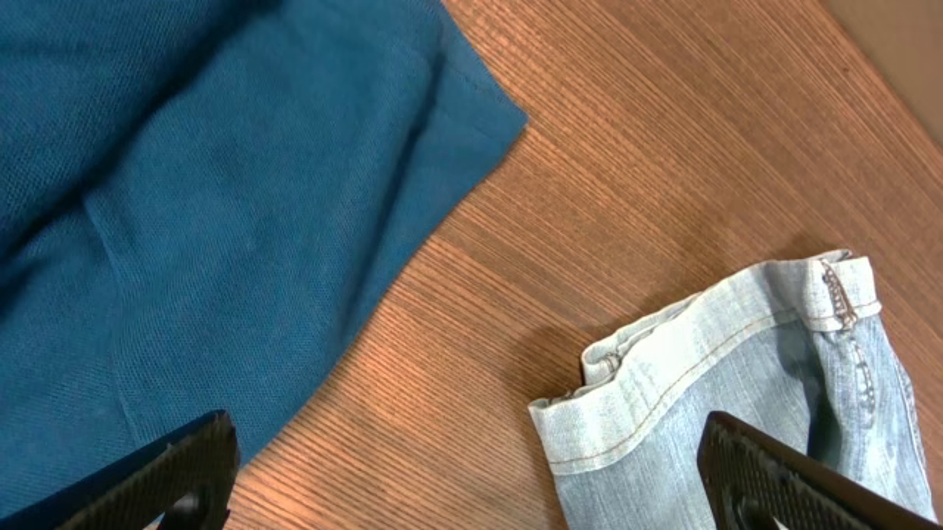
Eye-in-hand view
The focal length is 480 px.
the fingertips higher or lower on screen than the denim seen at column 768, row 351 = Lower
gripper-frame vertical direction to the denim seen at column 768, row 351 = Down
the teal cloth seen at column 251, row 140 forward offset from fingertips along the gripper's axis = 0.105 metres
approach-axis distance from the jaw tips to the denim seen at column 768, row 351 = 0.140 metres
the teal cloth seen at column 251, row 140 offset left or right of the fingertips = Left by 0.080 metres
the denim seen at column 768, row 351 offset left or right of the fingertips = Right by 0.161 metres
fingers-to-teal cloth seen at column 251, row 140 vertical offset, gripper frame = Up by 0.037 metres
